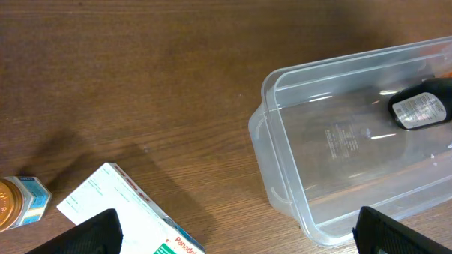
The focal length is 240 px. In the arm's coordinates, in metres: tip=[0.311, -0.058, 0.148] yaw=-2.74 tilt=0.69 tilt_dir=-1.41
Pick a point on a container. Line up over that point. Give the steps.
Container: at (25, 197)
Spot straight below the gripper: (208, 200)
Offset right in the picture ≈ -0.142 m
Offset up in the picture ≈ 0.004 m
Picture right, in the arm's axes = (cos(yaw), sin(yaw)) = (cos(-2.74), sin(-2.74)) = (-0.920, -0.391)
Picture up, in the arm's axes = (-sin(yaw), cos(yaw)) = (0.391, -0.920)
Move = offset right × picture right + offset up × picture up = -0.142 × (-0.920, -0.391) + 0.004 × (0.391, -0.920) = (0.132, 0.052) m
Target = tip + move = (0.311, -0.058) + (0.132, 0.052) = (0.443, -0.006) m
Distance to move = √(0.132² + 0.052²) = 0.142 m
Already lined up (within 0.02 m)? 0.142 ≥ 0.02, so no
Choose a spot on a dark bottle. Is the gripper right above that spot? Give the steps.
Dark bottle: at (433, 102)
Spot straight below the gripper: (208, 200)
Offset right in the picture ≈ 0.224 m
Offset up in the picture ≈ 0.102 m
Picture right, in the arm's axes = (cos(yaw), sin(yaw)) = (cos(-2.74), sin(-2.74)) = (-0.920, -0.391)
Picture up, in the arm's axes = (-sin(yaw), cos(yaw)) = (0.391, -0.920)
Move = offset right × picture right + offset up × picture up = 0.224 × (-0.920, -0.391) + 0.102 × (0.391, -0.920) = (-0.166, -0.181) m
Target = tip + move = (0.311, -0.058) + (-0.166, -0.181) = (0.145, -0.239) m
Distance to move = √((-0.166)² + (-0.181)²) = 0.246 m
Lined up (within 0.02 m)? 0.246 ≥ 0.02, so no
